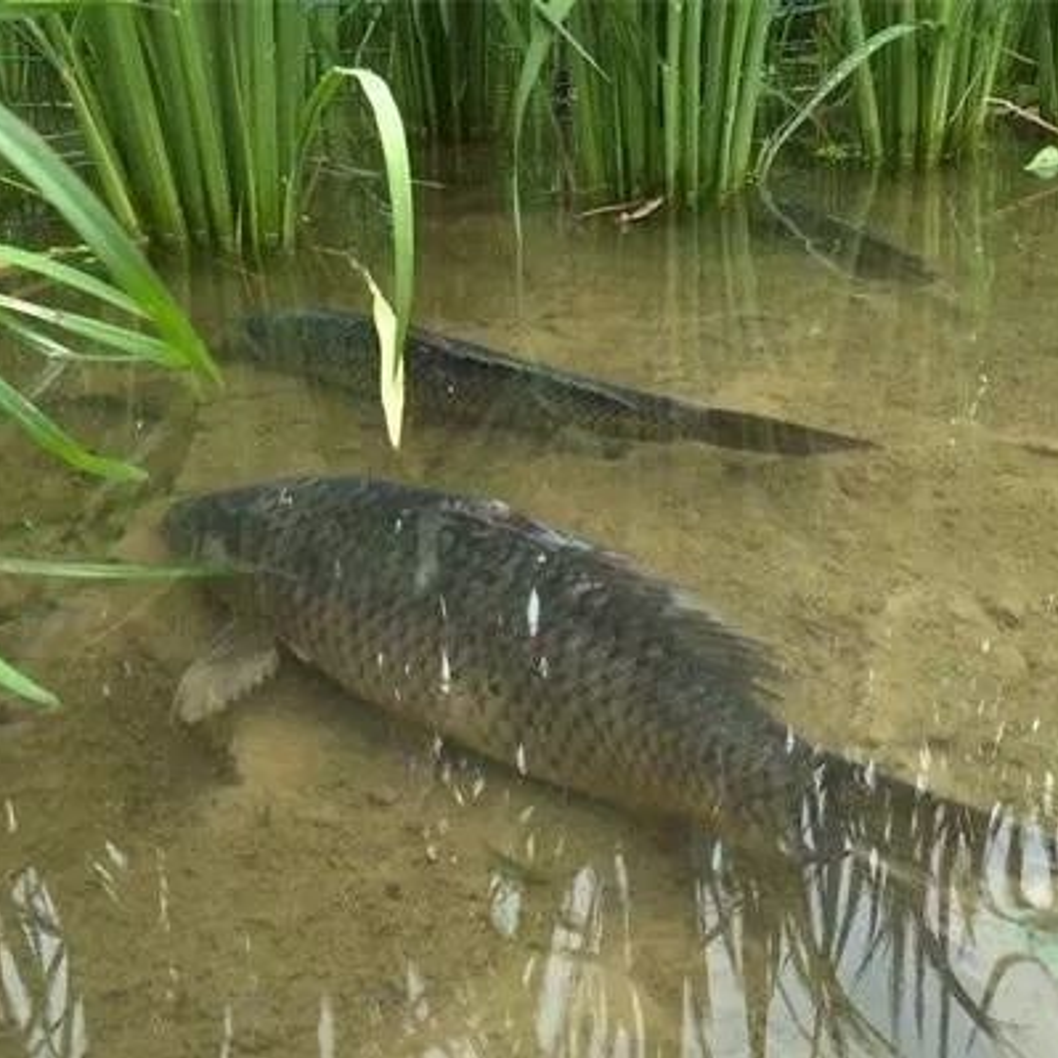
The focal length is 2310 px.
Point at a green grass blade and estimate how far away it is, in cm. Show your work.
Pixel: (396, 232)
Edges: (377, 75), (399, 446)
Span in the image = sqrt((399 - 377)^2 + (446 - 75)^2) = 372 px
Actual span ≈ 20.0 cm
Distance from the camera = focal length * actual span / span in the image = 2310 * 20.0 / 372 = 124.2 cm
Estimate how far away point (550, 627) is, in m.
1.23
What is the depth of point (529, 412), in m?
1.64
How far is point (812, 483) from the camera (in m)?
1.55
